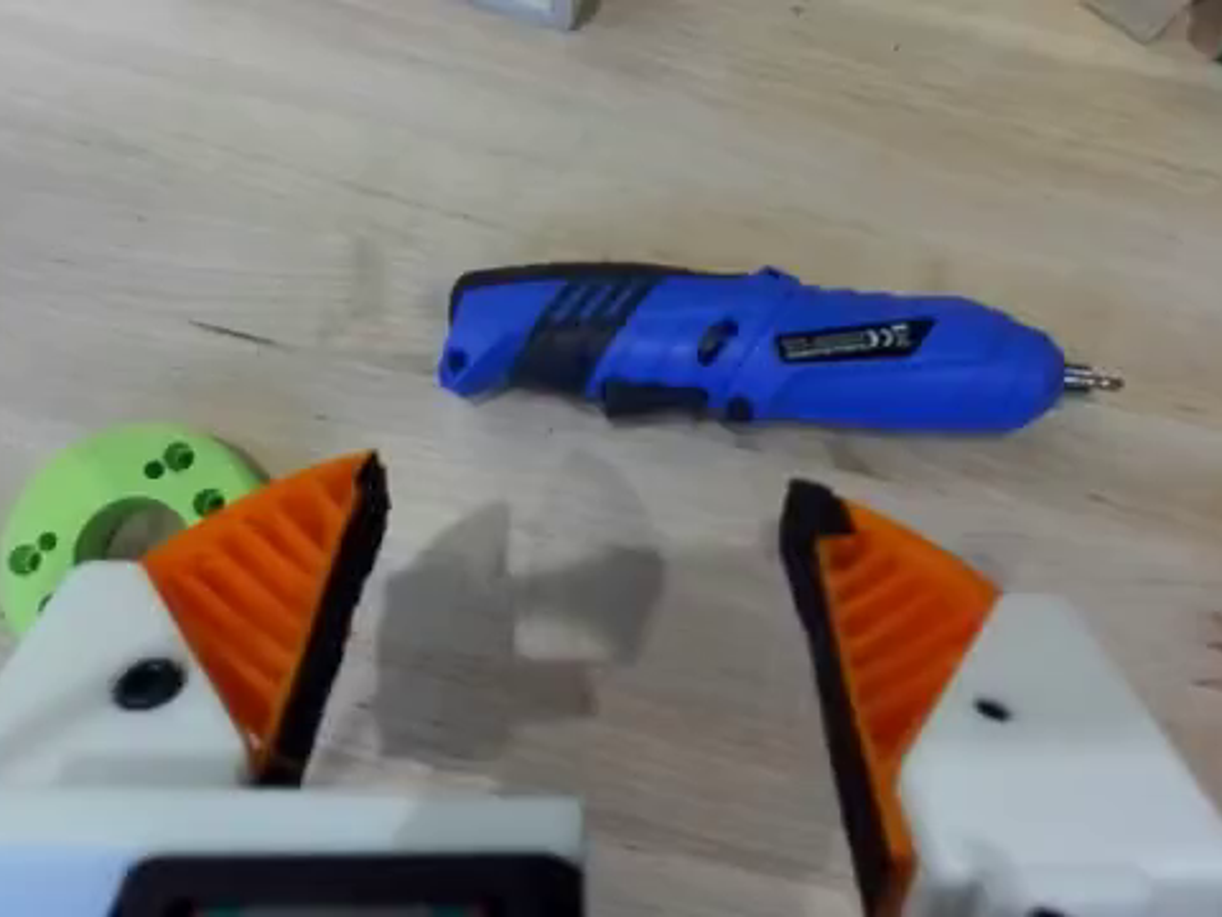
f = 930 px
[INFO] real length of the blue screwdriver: 19.8 centimetres
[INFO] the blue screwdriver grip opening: 4.9 centimetres
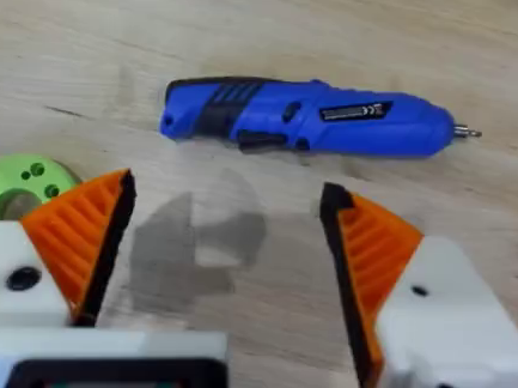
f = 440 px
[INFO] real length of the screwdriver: 19.9 centimetres
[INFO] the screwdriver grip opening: 4.8 centimetres
